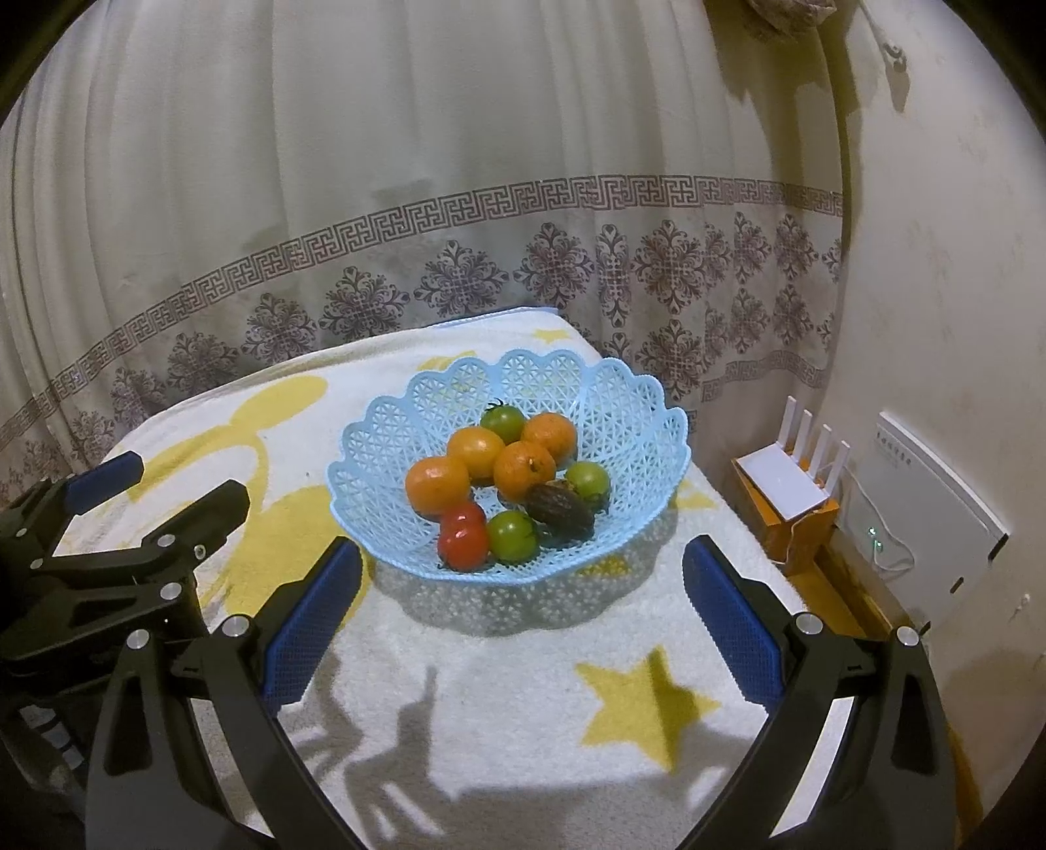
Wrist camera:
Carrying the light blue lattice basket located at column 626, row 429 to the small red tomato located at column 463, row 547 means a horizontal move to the left in the frame.
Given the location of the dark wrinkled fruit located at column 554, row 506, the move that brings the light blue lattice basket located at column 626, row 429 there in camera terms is 2.2 inches left, 1.6 inches down and 2.5 inches back.
